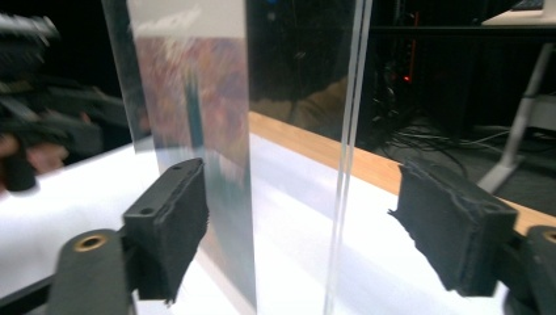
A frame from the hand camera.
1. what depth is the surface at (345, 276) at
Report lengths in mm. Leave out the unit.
269
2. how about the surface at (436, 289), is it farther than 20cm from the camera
yes
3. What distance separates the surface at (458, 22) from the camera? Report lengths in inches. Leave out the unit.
57.6
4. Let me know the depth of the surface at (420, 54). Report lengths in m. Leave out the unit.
1.780
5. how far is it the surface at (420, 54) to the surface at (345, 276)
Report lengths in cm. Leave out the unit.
188.4
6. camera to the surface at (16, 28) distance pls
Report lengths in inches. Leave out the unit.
9.7
